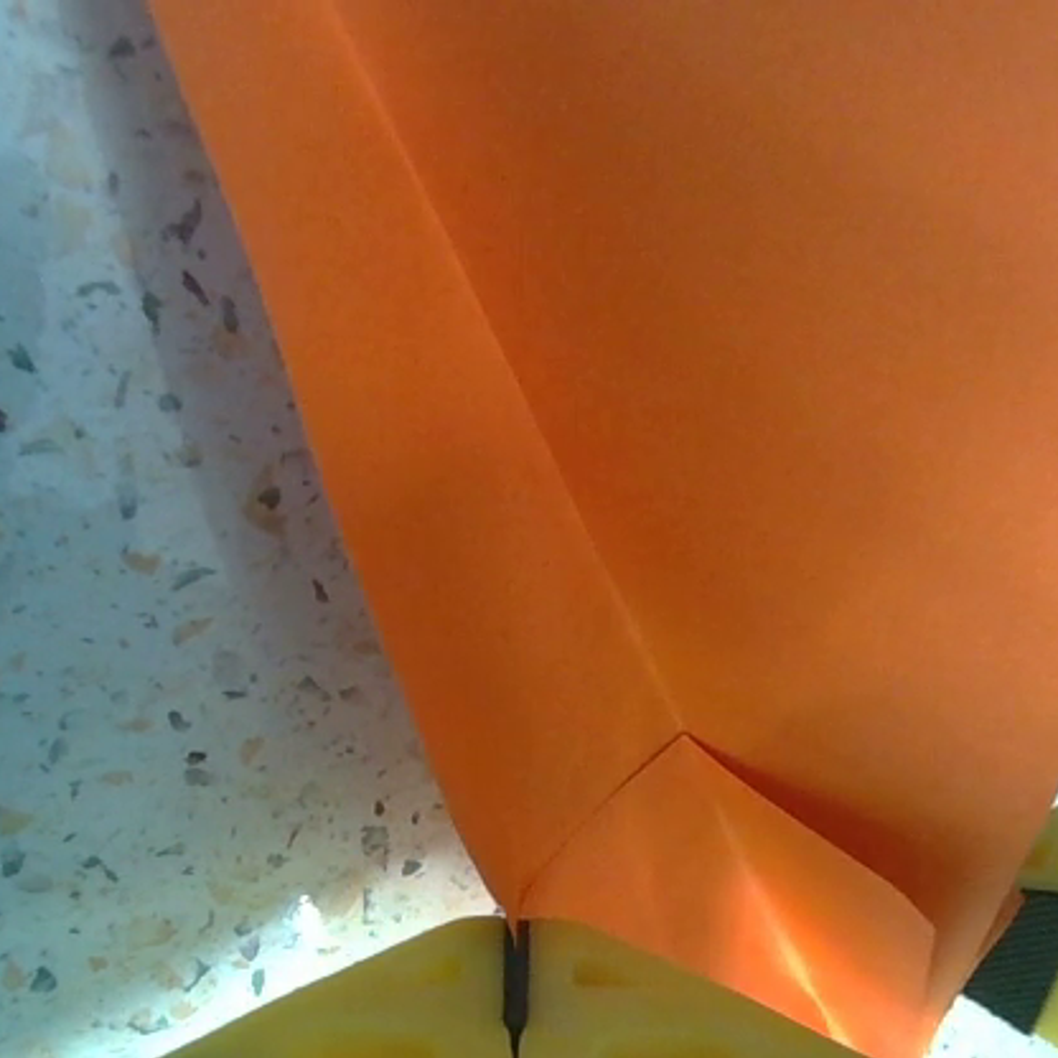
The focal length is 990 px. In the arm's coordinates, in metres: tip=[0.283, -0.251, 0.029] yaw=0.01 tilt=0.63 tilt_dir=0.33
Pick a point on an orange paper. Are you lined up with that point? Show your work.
Orange paper: at (774, 362)
Where the gripper would land, going straight down: (419, 880)
Offset right in the picture ≈ 0.023 m
Offset up in the picture ≈ 0.056 m
Picture right, in the arm's axes = (cos(yaw), sin(yaw)) = (cos(0.01), sin(0.01)) = (1.000, 0.010)
Picture up, in the arm's axes = (-sin(yaw), cos(yaw)) = (-0.010, 1.000)
Move = offset right · picture right + offset up · picture up = 0.023 · (1.000, 0.010) + 0.056 · (-0.010, 1.000) = (0.022, 0.056) m
Goal = tip + move = (0.283, -0.251) + (0.022, 0.056) = (0.305, -0.195) m
Length of the move = √(0.022² + 0.056²) = 0.060 m
Lined up (within 0.02 m)? 0.060 ≥ 0.02, so no
